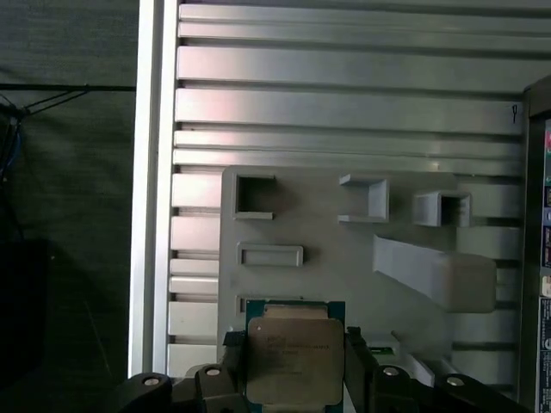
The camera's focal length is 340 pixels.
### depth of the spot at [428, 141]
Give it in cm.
32.2cm.

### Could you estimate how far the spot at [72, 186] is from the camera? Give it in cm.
117.1cm.

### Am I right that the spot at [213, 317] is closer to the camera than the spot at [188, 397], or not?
Nope.

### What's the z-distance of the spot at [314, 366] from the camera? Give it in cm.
14.9cm.

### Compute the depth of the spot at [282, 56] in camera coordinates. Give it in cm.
32.0cm.

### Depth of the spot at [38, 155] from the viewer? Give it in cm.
117.2cm.

